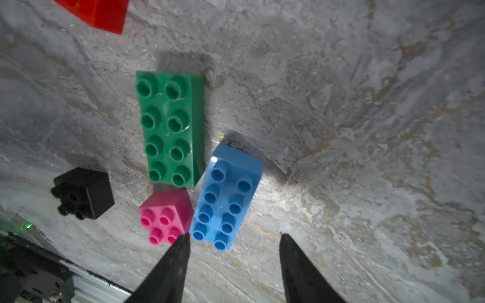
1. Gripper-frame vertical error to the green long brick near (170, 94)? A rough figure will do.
up by 72 millimetres
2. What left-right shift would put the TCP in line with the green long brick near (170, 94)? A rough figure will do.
left by 34 millimetres
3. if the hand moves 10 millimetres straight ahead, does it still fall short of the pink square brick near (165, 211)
yes
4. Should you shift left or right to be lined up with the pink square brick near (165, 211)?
left
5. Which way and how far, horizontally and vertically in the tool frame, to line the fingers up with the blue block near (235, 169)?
left by 1 millimetre / up by 34 millimetres
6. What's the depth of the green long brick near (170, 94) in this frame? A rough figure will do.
87 millimetres
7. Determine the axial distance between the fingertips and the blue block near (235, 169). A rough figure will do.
20 millimetres
